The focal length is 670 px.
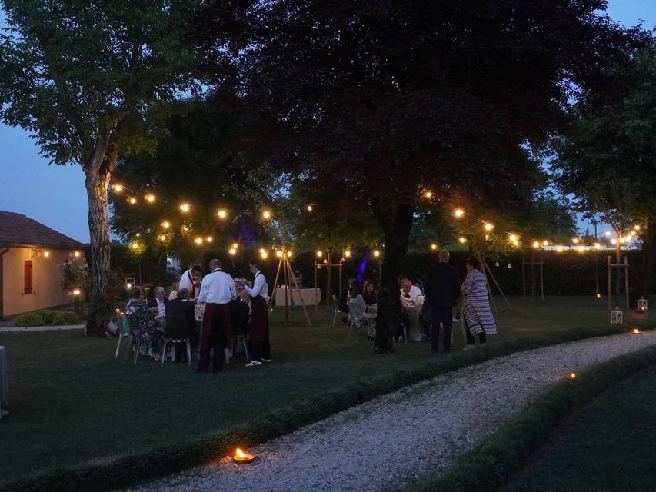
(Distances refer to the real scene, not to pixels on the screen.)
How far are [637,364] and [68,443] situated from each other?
26.5 ft

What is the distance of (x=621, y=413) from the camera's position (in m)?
6.97

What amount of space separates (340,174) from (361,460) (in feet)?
18.8

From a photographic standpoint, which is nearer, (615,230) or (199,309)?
(199,309)

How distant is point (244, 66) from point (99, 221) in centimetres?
755

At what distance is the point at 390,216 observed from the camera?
14384mm

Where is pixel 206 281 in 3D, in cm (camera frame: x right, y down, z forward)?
(-194, 57, 1069)

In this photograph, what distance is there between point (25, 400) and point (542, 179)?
17.4 m

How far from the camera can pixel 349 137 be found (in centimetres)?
1057

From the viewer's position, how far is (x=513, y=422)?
638cm

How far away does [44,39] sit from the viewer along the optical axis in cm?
1579

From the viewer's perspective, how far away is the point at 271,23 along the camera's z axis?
39.2ft

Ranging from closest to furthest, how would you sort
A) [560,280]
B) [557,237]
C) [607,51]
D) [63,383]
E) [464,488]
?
[464,488], [63,383], [607,51], [560,280], [557,237]

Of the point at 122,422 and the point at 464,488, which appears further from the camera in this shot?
the point at 122,422

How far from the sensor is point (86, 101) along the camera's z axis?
1651cm

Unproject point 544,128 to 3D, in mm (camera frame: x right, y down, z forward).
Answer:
(3982, -2154, 12315)

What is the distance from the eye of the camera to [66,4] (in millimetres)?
15614

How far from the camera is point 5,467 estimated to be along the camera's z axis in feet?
17.6

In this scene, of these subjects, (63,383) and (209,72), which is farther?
(209,72)

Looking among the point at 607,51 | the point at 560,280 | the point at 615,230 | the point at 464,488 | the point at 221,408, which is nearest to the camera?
the point at 464,488

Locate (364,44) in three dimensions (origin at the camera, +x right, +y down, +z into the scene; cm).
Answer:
(63, -349, 1160)

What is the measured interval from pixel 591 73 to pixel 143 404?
923 centimetres

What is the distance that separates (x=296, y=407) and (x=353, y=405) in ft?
3.23
